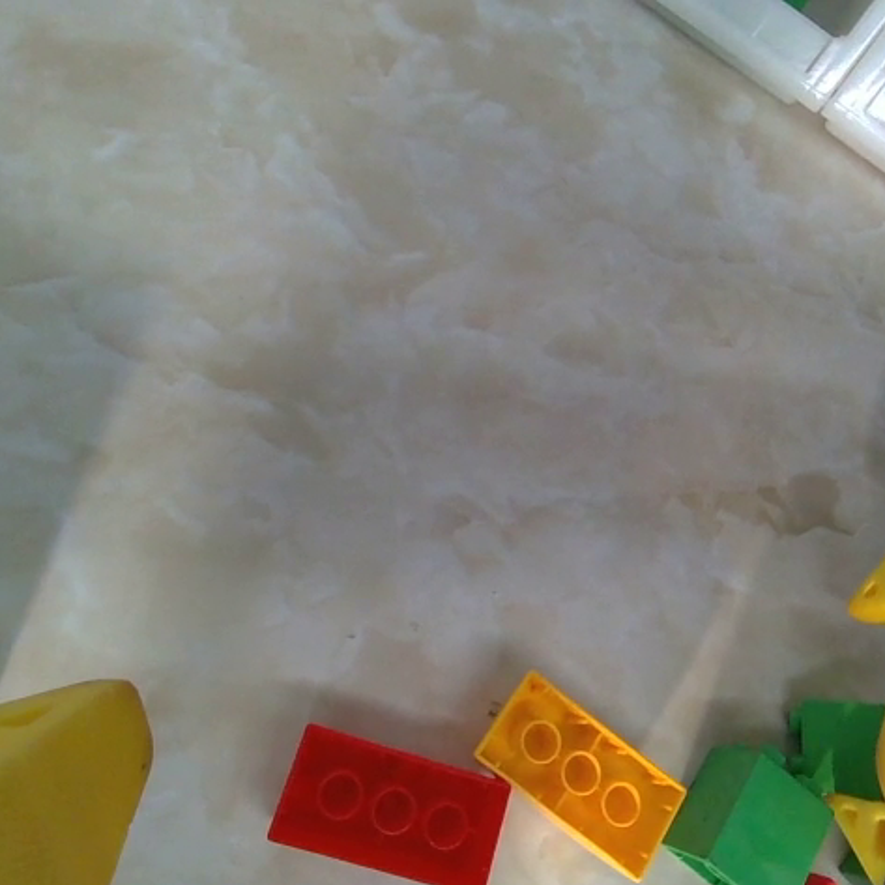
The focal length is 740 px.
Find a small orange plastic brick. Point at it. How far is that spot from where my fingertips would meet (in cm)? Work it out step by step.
Where the fingertips would meet: pixel (513, 723), depth ≈ 9.4 cm
Small orange plastic brick: pixel (547, 747), depth ≈ 22.9 cm
Forward = object depth - fingertip depth = 22.9 - 9.4 = 13.5 cm
Right of the fingertips ≈ 1.2 cm
Down from the fingertips ≈ 5.7 cm
Total distance = √(forward² + right² + down²) = √(13.5² + 1.2² + 5.7²) = 14.7 cm
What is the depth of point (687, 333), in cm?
31.8
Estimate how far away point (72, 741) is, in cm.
7.9
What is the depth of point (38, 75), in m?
0.279
